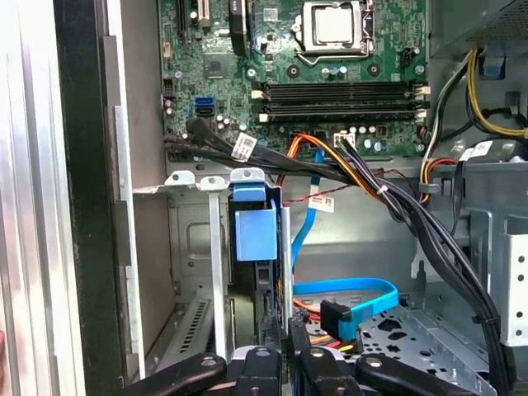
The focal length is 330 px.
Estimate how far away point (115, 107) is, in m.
0.151
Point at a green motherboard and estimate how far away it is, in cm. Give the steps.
Position in the image: (200, 65)
Endpoints: (162, 78), (426, 78)
Apparent size = 426 − 162 = 264 px
True size ≈ 24.2 cm
Depth = focal length × true size / apparent size = 330 × 24.2 / 264 = 30.2 cm
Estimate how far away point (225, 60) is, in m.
0.296
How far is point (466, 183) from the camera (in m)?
0.251
